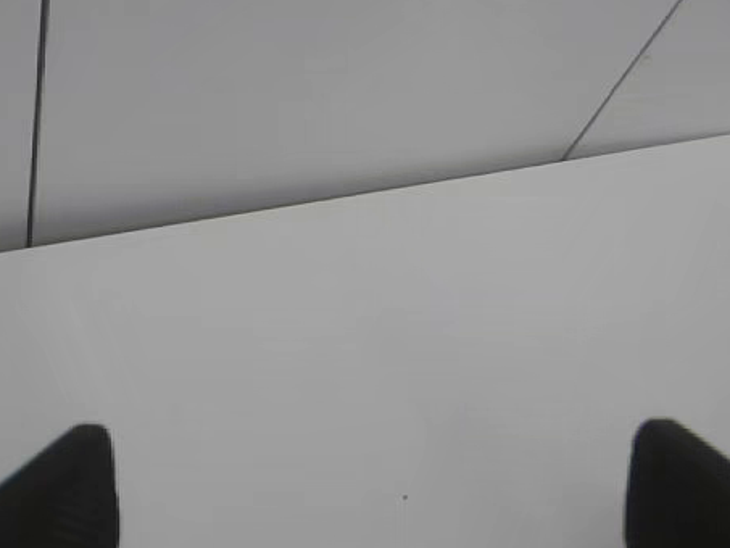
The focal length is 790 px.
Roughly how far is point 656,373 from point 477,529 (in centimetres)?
17.9

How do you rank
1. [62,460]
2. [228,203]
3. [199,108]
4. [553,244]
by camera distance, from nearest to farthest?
[62,460]
[199,108]
[228,203]
[553,244]

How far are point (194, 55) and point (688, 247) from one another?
0.40m

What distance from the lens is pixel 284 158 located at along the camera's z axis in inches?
18.03

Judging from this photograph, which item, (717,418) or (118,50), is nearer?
(118,50)

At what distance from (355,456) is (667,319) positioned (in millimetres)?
259

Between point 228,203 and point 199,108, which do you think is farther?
point 228,203

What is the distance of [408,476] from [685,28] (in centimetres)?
36.2

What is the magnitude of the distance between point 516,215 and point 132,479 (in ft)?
1.04

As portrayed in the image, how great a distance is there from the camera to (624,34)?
512 mm

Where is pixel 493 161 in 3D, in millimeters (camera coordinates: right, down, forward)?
(93, -81, 572)

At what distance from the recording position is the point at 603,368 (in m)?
0.48

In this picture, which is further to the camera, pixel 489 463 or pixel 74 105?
pixel 489 463

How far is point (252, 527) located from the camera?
1.139ft

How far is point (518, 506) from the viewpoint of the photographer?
1.324 ft

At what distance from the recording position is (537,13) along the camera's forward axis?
45.4 cm

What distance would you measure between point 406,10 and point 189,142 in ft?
0.43

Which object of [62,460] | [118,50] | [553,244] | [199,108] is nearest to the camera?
[62,460]

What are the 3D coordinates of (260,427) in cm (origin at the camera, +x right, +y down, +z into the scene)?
(-5.0, 7.3, 37.8)

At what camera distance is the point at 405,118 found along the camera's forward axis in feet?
1.57

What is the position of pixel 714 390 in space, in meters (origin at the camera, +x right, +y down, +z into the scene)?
(0.219, 0.073, 0.505)

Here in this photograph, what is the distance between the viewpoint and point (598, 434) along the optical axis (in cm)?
45.2

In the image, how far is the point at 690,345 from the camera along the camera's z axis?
1.722 ft
